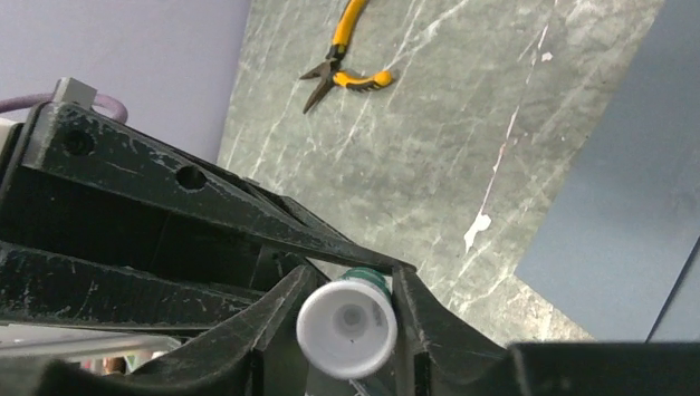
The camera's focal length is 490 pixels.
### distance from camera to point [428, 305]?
around 10.5cm

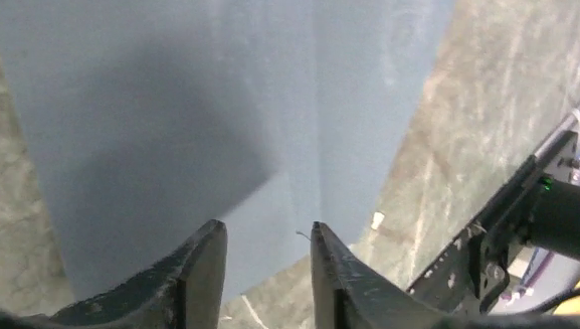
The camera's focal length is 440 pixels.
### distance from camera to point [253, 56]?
around 16.1cm

